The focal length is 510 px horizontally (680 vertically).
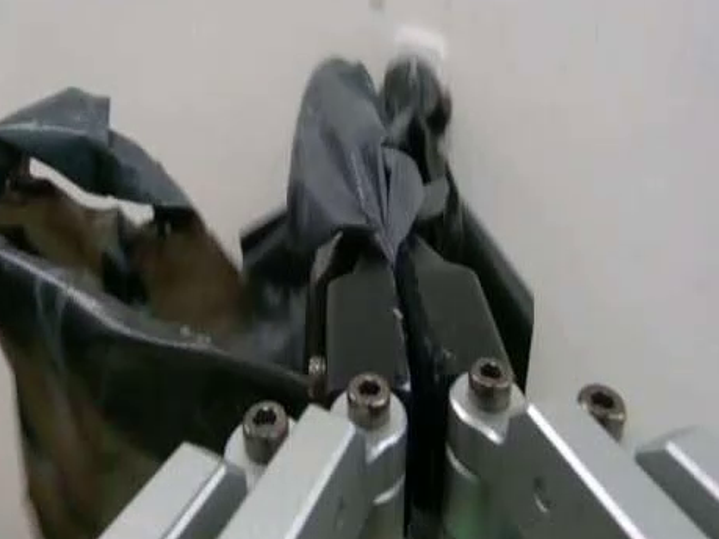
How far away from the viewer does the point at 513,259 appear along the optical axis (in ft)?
1.71

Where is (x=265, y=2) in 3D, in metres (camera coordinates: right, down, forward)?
(-0.100, -0.213, 0.534)

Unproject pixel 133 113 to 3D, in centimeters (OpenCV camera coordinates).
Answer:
(-25.8, -13.4, 57.0)

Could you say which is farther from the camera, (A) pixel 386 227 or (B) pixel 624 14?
(B) pixel 624 14

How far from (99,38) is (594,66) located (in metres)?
0.53

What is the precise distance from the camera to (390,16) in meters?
0.52

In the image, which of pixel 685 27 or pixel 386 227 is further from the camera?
pixel 685 27

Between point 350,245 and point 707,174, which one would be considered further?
point 707,174

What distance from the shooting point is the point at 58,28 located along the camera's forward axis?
1.881ft

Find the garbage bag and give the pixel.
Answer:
(93, 296)

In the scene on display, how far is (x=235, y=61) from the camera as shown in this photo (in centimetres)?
54.7

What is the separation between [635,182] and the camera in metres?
0.50

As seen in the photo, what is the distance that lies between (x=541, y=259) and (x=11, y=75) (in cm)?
62.6

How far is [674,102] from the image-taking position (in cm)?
48.4

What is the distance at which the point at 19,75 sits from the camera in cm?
58.7

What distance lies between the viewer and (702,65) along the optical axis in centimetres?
47.7

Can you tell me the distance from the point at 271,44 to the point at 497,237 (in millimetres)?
281

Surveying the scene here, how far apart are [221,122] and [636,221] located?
43.2cm
